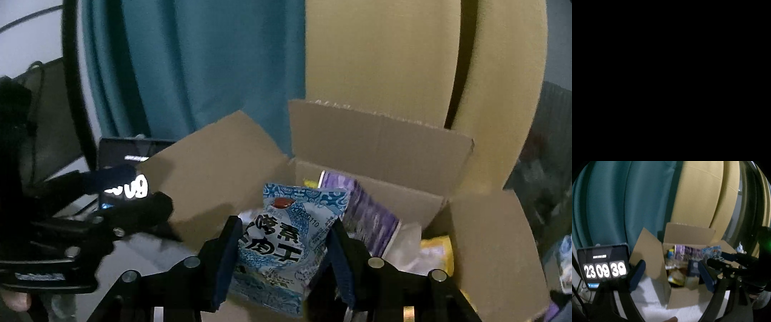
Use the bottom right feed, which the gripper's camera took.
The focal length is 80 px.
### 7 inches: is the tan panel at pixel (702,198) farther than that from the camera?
Yes.

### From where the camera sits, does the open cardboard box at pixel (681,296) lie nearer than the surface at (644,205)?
Yes.

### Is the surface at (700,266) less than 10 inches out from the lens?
Yes.

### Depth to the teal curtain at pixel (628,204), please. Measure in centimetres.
18.6 centimetres.

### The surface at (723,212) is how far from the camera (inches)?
11.5 inches.

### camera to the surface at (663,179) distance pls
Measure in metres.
0.226 metres.

